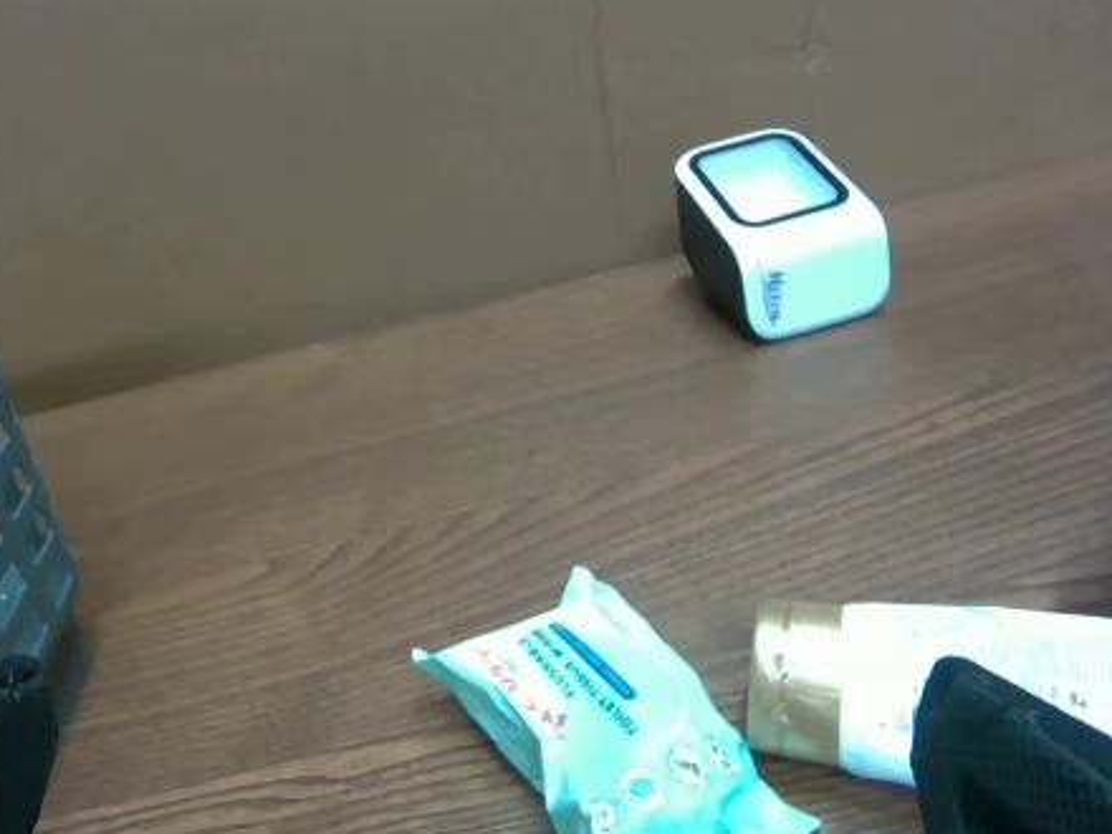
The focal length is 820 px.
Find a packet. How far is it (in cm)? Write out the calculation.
Pixel: (577, 688)
Edges: (544, 800), (696, 676)
Size in the image = √((696 − 544)² + (800 − 676)²) = 196 px
Physical size ≈ 6.0 cm
Distance = focal length × physical size / size in the image = 820 × 6.0 / 196 = 25.1 cm
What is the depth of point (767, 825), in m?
0.211
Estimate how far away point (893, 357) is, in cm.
43.9
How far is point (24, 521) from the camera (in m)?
0.313
